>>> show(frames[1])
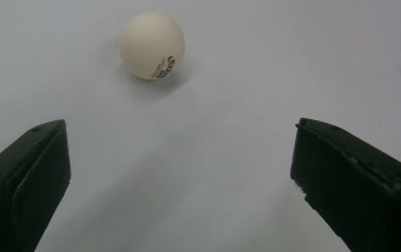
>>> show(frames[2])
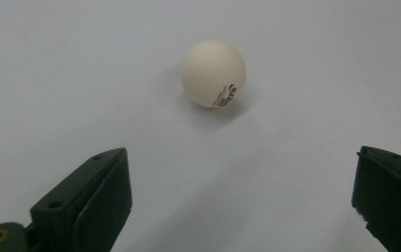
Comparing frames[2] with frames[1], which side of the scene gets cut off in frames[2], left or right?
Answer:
right
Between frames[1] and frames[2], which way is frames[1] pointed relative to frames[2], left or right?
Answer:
right
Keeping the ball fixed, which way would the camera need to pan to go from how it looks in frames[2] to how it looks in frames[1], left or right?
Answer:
right
